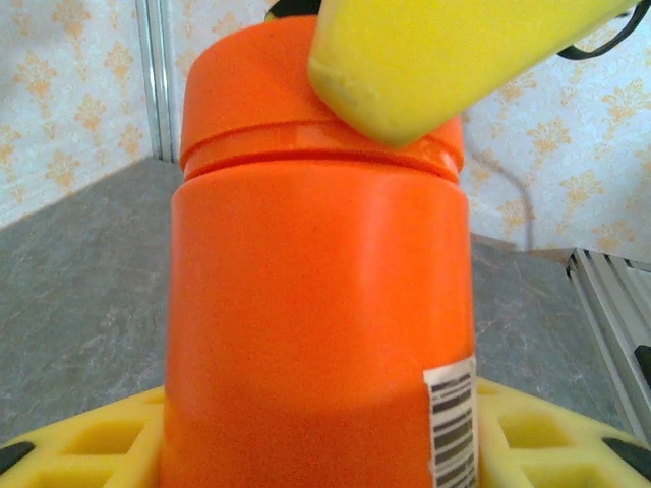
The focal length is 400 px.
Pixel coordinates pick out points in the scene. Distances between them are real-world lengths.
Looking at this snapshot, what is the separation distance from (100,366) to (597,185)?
66.7cm

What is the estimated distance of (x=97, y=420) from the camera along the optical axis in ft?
0.220

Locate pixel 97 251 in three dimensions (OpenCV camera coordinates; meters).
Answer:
(-0.267, 0.008, 0.475)

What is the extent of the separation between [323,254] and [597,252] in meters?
0.721

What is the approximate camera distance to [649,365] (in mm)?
424

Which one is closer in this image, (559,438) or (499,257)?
(559,438)

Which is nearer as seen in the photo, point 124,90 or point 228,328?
point 228,328

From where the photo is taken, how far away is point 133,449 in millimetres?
59

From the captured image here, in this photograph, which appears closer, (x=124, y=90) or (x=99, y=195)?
(x=99, y=195)

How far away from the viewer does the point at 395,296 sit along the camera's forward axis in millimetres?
50

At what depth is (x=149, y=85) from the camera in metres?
0.673

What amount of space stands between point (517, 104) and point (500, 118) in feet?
0.089

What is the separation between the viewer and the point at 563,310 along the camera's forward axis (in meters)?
0.492

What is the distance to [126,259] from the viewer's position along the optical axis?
18.46 inches

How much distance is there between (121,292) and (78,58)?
1.144 feet

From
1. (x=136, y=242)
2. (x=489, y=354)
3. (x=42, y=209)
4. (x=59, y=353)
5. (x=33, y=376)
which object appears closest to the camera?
(x=33, y=376)

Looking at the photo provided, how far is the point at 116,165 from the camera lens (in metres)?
0.658

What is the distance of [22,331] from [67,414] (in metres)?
0.110

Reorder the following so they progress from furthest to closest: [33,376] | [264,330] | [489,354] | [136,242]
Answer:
[136,242] > [489,354] > [33,376] > [264,330]

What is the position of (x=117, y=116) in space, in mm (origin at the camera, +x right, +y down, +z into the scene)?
(-325, -206, 636)

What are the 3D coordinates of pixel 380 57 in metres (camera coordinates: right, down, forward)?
(0.007, -0.021, 0.044)

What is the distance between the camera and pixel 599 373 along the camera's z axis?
1.344 feet

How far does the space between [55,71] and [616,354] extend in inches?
30.20
